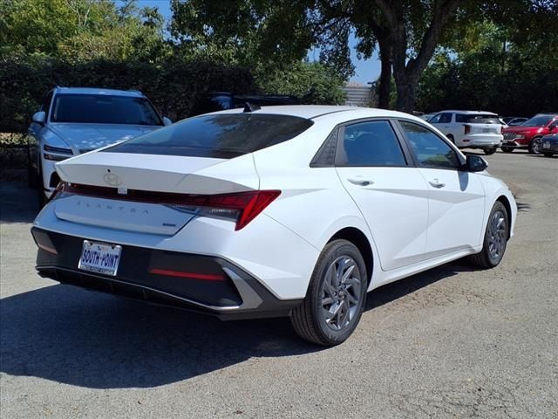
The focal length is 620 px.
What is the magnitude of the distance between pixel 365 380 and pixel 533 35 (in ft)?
37.4

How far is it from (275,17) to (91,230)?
13.0 m

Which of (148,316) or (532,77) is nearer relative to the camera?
(148,316)

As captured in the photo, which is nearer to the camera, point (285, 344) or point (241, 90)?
point (285, 344)

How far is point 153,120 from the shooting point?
9.95 metres

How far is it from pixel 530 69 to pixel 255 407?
4283cm

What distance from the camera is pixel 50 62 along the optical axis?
14391 mm

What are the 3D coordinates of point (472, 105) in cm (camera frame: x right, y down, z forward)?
(1386, -744, 4459)

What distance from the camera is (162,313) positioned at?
509cm

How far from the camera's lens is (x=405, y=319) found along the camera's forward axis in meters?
4.93

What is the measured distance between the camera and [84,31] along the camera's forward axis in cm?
4216

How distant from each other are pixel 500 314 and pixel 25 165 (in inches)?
457

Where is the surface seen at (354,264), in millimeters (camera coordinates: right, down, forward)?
(538, 388, 4449)

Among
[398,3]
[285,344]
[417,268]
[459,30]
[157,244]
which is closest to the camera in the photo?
[157,244]

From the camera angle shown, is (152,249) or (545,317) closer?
(152,249)

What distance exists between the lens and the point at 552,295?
555cm

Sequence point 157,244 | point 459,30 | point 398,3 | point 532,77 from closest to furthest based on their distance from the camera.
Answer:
point 157,244 < point 398,3 < point 459,30 < point 532,77

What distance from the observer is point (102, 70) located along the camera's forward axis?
14922 millimetres

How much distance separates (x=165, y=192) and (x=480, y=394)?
2.23 metres

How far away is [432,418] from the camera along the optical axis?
338 centimetres

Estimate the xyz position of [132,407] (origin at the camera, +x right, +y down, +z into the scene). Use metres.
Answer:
(-0.84, 1.12, 3.55)

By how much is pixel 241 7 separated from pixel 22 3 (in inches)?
1345

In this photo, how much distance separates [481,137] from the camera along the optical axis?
957 inches
